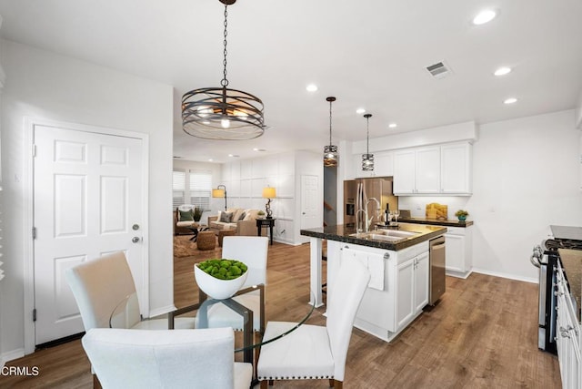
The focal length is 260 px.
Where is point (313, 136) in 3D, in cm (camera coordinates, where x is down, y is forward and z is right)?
(-123, 551, 47)

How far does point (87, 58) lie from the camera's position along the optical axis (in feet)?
7.96

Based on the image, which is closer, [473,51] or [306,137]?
[473,51]

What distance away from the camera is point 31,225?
2.24 meters

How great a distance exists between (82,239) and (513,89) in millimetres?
4970

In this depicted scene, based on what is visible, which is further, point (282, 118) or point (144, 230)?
point (282, 118)

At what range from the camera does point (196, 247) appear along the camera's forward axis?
668 centimetres

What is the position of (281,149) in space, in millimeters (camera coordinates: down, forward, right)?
(-1215, 7125, -260)

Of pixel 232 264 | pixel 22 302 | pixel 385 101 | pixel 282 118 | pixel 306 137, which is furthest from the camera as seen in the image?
pixel 306 137

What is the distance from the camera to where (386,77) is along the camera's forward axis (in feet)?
9.28

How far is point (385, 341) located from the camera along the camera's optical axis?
97.3 inches

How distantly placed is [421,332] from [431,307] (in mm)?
670

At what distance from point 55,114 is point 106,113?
0.38 m

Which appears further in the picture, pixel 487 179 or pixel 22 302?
pixel 487 179

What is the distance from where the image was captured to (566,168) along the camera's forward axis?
3883mm

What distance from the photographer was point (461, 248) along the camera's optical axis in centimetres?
430

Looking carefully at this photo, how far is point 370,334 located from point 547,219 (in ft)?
11.8

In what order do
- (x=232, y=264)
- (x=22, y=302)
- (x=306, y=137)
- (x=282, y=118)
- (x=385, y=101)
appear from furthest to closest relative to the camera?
1. (x=306, y=137)
2. (x=282, y=118)
3. (x=385, y=101)
4. (x=22, y=302)
5. (x=232, y=264)

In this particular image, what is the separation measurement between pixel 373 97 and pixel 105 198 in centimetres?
330

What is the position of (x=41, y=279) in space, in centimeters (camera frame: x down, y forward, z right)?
(74, 228, -217)

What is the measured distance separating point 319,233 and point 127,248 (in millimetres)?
2032

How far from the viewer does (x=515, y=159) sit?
14.1ft

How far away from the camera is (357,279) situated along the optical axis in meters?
1.48
